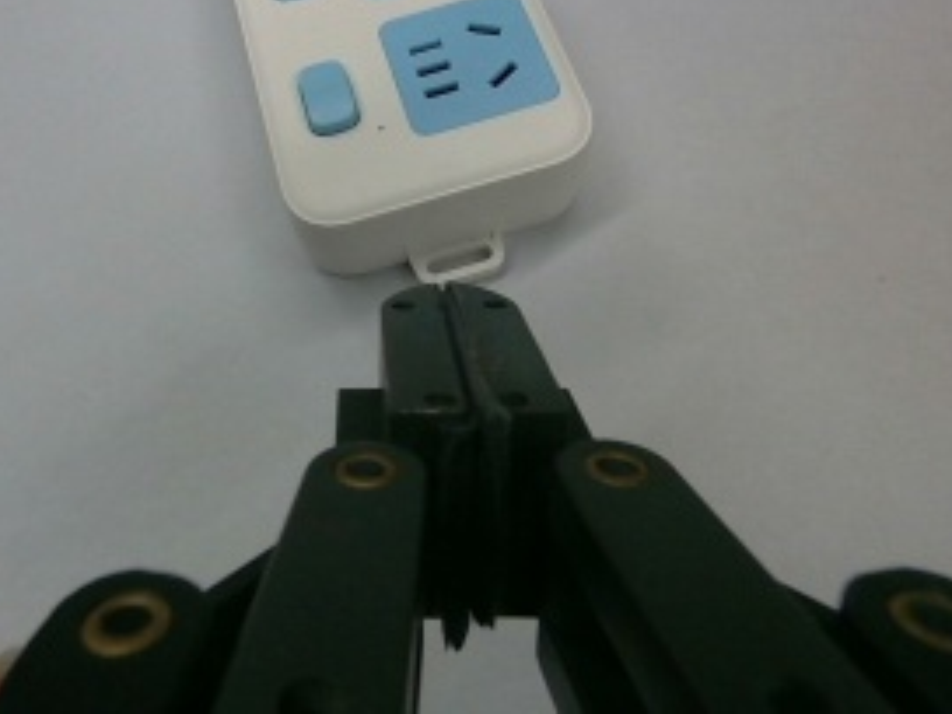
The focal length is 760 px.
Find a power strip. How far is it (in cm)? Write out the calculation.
Position in the image: (411, 68)
Opposite edges: (261, 97), (550, 27)
Apparent size = sqrt((550 - 261)^2 + (97 - 27)^2) = 297 px
Actual size: about 6.9 cm
Distance from the camera = focal length * actual size / apparent size = 760 * 6.9 / 297 = 17.7 cm
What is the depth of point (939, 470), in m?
0.16
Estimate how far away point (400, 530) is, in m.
0.06
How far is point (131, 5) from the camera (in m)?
0.23
